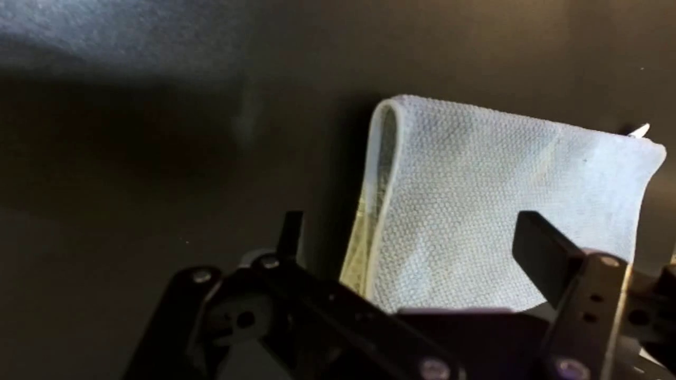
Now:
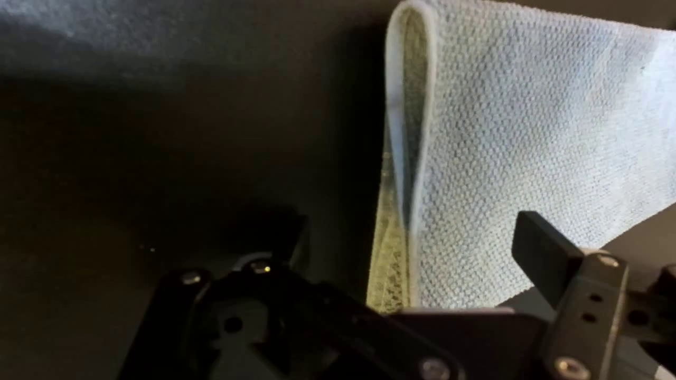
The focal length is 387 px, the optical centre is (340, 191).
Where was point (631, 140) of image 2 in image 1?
[574, 217]
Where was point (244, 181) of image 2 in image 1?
[257, 205]
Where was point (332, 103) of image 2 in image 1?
[327, 159]
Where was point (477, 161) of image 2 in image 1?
[432, 216]
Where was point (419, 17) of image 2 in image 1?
[393, 112]
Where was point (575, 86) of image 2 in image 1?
[521, 168]
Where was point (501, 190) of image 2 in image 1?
[450, 241]
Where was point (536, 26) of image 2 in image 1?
[488, 122]
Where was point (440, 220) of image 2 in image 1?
[395, 256]
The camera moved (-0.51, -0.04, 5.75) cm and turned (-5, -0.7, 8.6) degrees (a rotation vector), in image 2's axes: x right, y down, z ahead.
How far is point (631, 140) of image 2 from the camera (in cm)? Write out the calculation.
Same point in image 1: (574, 217)
Lens distortion: small
With the camera's turn undone = (574, 217) rotated by (5, 0.7, -8.6) degrees = (580, 147)
Disparity in x = 580 - 631 = -51 px
Pixels from centre = 580 - 340 = 240 px
Depth = (focal length · move right - pixels from centre · move ahead) / disparity = (387 · (-0.51) - 240 · 5.75) / (-51) = (-197.37 - 1380) / (-51) = -1577.37 / (-51) = 30.9 cm
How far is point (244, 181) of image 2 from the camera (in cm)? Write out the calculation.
Same point in image 1: (257, 205)
Lens distortion: small
With the camera's turn undone = (257, 205) rotated by (5, 0.7, -8.6) degrees = (262, 183)
Disparity in x = 262 - 244 = 18 px
Pixels from centre = 262 - 340 = -78 px
Depth = (focal length · move right - pixels from centre · move ahead) / disparity = (387 · (-0.51) - (-78) · 5.75) / 18 = (-197.37 - (-448.5)) / 18 = 251.13 / 18 = 14.0 cm
